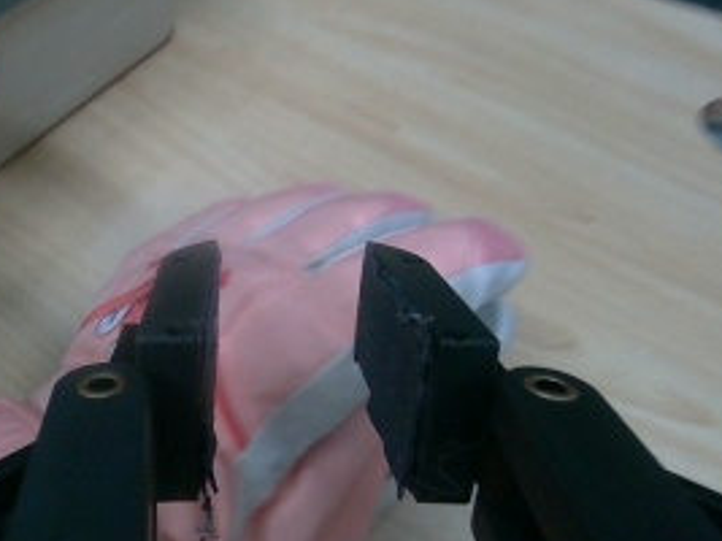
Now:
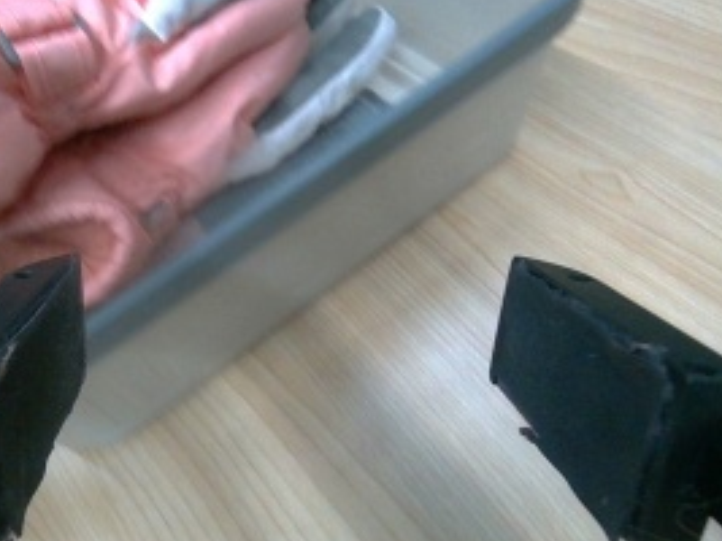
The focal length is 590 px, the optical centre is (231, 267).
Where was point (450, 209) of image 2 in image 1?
[128, 80]
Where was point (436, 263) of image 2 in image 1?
[118, 116]
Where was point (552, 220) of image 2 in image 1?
[202, 78]
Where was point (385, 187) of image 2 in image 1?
[50, 38]
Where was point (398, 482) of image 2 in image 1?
[91, 259]
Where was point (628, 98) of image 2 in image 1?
out of view
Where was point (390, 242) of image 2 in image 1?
[81, 105]
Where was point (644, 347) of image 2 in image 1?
on the gripper
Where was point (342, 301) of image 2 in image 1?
[45, 152]
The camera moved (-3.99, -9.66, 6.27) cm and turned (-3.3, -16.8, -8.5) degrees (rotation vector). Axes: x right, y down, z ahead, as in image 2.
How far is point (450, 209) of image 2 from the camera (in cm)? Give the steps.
Same point in image 1: (128, 80)
Lens distortion: small
With the camera's turn undone = (128, 80) rotated by (3.3, 16.8, 8.5) degrees = (333, 41)
Parallax in y = 41 - 209 = -168 px
Pixels from centre = 41 - 267 = -226 px
Depth = (focal length * move down - pixels from centre * move ahead) / parallax = (590 * (-9.66) - (-226) * 6.27) / (-168) = (-5699.4 - (-1417.02)) / (-168) = -4282.38 / (-168) = 25.5 cm
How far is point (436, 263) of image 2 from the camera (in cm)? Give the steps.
Same point in image 1: (118, 116)
Lens distortion: small
With the camera's turn undone = (118, 116) rotated by (3.3, 16.8, 8.5) degrees = (318, 78)
Parallax in y = 78 - 263 = -185 px
Pixels from centre = 78 - 267 = -189 px
Depth = (focal length * move down - pixels from centre * move ahead) / parallax = (590 * (-9.66) - (-189) * 6.27) / (-185) = (-5699.4 - (-1185.03)) / (-185) = -4514.37 / (-185) = 24.4 cm
